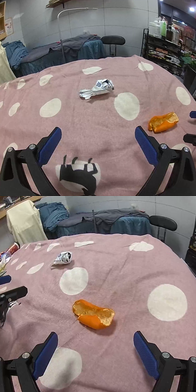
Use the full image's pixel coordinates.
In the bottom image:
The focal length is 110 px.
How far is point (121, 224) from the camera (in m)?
0.690
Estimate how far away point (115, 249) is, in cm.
25.8
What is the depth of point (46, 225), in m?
1.356
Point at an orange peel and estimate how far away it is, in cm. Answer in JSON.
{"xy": [94, 314], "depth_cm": 18.0}
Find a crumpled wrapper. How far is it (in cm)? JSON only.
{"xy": [64, 258], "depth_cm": 24.5}
